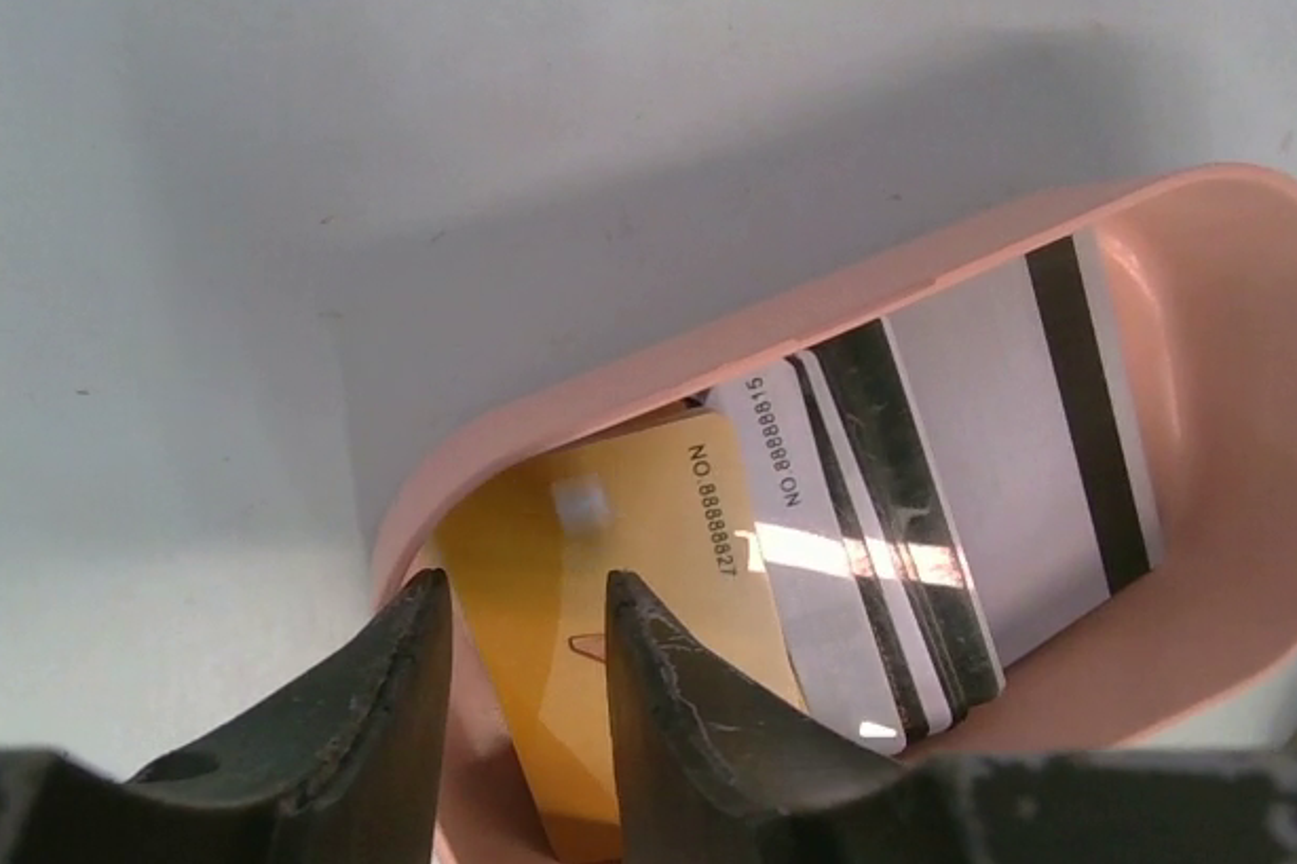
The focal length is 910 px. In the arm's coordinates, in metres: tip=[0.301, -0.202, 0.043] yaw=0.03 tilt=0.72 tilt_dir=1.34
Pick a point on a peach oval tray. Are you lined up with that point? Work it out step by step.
Peach oval tray: pixel (1236, 277)
Going straight down, the gripper lands at: (513, 574)
Offset right in the picture: about 0.145 m
Offset up in the picture: about 0.052 m
Picture right, in the arm's axes = (cos(yaw), sin(yaw)) = (cos(0.03), sin(0.03)) = (1.000, 0.030)
Picture up, in the arm's axes = (-sin(yaw), cos(yaw)) = (-0.030, 1.000)
Move = offset right * picture right + offset up * picture up = 0.145 * (1.000, 0.030) + 0.052 * (-0.030, 1.000) = (0.143, 0.056) m
Target = tip + move = (0.301, -0.202) + (0.143, 0.056) = (0.444, -0.146) m
Length of the move = sqrt(0.143^2 + 0.056^2) = 0.154 m
Lined up (within 0.02 m)? 0.154 >= 0.02, so no
